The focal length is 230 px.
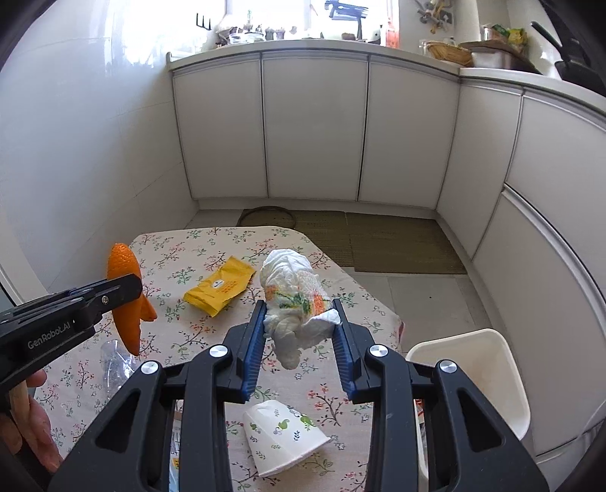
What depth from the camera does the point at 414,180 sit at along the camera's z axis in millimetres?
908

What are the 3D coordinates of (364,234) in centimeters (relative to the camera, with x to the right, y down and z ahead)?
(27.7, -6.4, 95.1)

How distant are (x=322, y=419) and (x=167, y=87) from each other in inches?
44.91

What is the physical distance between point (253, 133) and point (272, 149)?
4.13 inches

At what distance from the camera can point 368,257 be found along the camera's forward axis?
0.846m

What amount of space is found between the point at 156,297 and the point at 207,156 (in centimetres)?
77.0

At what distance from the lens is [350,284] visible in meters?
0.398

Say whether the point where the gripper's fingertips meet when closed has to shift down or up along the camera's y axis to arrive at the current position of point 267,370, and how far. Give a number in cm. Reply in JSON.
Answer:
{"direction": "down", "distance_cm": 12.2}

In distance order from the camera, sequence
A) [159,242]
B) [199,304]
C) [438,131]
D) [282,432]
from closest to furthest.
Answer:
[282,432], [199,304], [159,242], [438,131]

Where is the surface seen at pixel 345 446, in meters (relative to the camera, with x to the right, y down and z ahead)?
(0.055, 0.227, 0.194)

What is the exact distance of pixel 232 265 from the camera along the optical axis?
0.413 meters

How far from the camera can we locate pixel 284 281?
10.7 centimetres

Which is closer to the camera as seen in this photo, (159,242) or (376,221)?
(159,242)

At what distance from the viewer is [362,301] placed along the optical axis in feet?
1.214

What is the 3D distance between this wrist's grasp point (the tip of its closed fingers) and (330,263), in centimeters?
31.4

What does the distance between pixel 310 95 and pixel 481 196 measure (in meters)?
0.722

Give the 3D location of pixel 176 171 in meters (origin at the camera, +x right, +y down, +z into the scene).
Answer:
(-0.541, -0.351, 0.898)

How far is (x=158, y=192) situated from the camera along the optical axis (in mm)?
794

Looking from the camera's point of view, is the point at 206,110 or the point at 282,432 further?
the point at 206,110

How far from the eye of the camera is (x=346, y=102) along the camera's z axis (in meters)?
0.739

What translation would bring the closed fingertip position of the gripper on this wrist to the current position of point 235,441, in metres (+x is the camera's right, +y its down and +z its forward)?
(-0.076, 0.189, 0.069)

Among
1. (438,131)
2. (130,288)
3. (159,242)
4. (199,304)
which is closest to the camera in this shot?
(130,288)

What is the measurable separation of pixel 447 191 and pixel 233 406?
1.072 meters

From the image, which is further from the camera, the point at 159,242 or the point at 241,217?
the point at 241,217

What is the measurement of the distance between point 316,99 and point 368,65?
0.816 ft

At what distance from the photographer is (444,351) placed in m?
0.296

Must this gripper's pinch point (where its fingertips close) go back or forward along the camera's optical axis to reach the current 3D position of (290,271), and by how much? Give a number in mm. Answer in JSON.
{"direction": "back", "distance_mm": 20}
